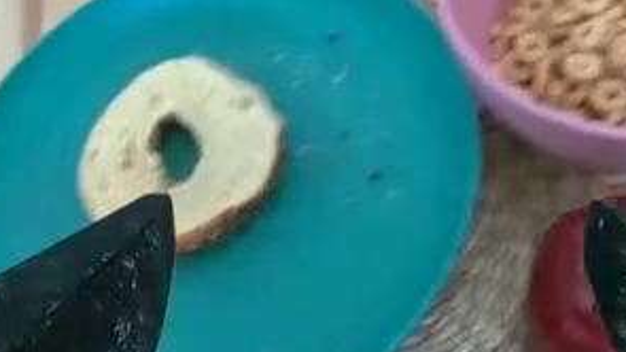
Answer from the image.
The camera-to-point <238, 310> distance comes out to 30 cm.
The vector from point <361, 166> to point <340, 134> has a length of 2 cm.
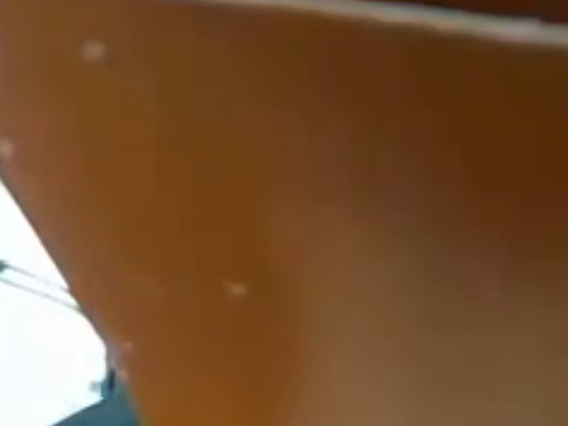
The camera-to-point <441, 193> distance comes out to 5 cm.
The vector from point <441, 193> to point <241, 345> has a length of 2 cm.
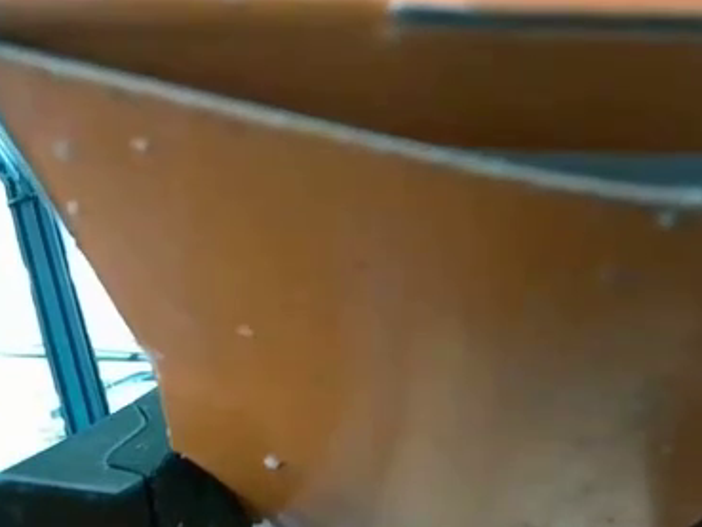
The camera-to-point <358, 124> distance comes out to 5 cm.
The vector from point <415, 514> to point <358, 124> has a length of 5 cm.
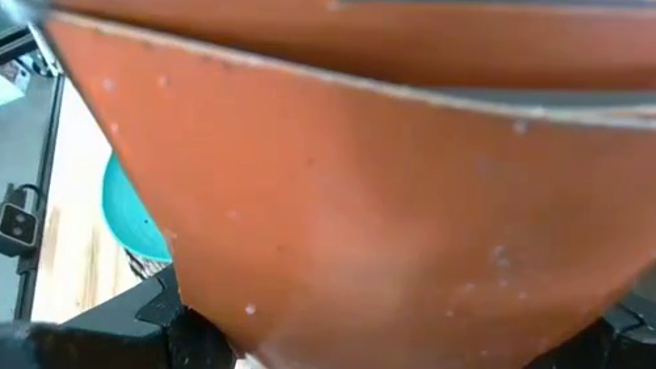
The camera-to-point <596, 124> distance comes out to 5 cm.
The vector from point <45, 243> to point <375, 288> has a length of 56 cm.
